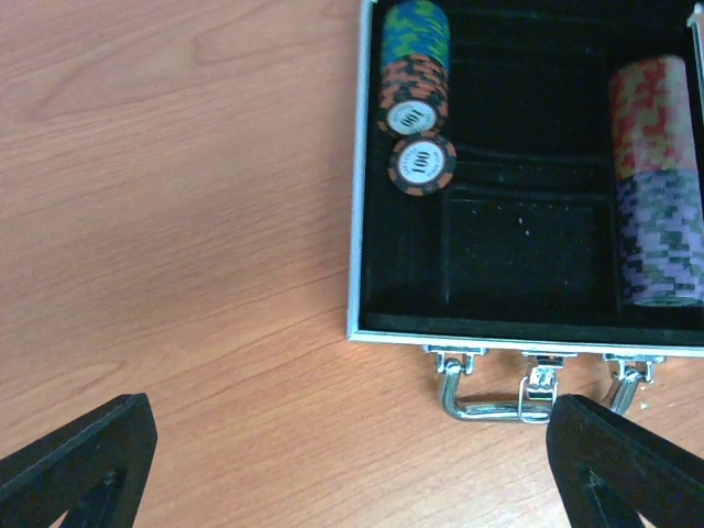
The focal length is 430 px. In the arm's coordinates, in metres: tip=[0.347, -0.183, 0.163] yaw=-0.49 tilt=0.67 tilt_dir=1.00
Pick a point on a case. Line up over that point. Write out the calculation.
Case: pixel (499, 261)
Where the gripper would land: (333, 390)
Offset right in the picture ≈ 0.099 m
Offset up in the picture ≈ 0.074 m
Picture right, in the arm's axes = (cos(yaw), sin(yaw)) = (cos(-0.49), sin(-0.49)) = (0.882, -0.471)
Picture up, in the arm's axes = (-sin(yaw), cos(yaw)) = (0.471, 0.882)
Move = offset right * picture right + offset up * picture up = 0.099 * (0.882, -0.471) + 0.074 * (0.471, 0.882) = (0.122, 0.019) m
Target = tip + move = (0.347, -0.183) + (0.122, 0.019) = (0.469, -0.164) m
Distance to move = sqrt(0.122^2 + 0.019^2) = 0.123 m
Lined up before the move (within 0.02 m)? 0.123 >= 0.02, so no
